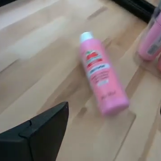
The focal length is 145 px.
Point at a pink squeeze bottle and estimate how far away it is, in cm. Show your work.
Location: (100, 76)
Opposite edges: (87, 78), (112, 67)
Size in pixels = √((112 - 87)² + (78 - 67)²) = 27 px
Actual size ≈ 4.5 cm
Depth = focal length × actual size / size in pixels = 145 × 4.5 / 27 = 24.2 cm
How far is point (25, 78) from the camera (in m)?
0.241
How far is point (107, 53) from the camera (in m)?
0.321
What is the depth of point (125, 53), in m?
0.335
